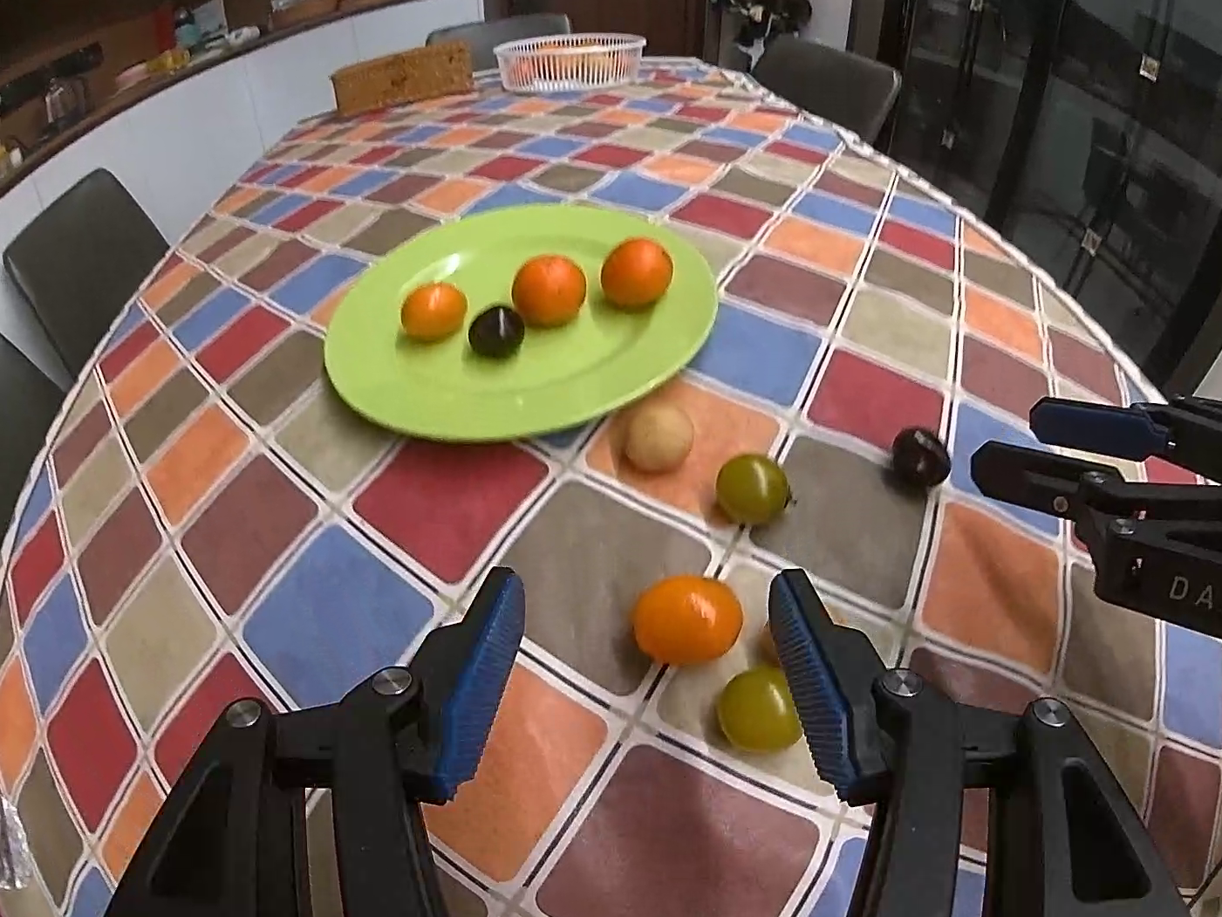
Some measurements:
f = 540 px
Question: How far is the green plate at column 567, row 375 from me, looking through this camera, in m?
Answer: around 0.253 m

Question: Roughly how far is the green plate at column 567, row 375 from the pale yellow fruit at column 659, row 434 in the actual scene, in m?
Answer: around 0.067 m

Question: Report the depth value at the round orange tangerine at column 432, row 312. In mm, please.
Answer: around 256 mm

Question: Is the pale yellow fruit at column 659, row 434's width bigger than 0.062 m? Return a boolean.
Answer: false

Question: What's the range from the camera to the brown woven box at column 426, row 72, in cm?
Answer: around 70.4 cm

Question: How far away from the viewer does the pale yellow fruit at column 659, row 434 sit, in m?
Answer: around 0.210 m

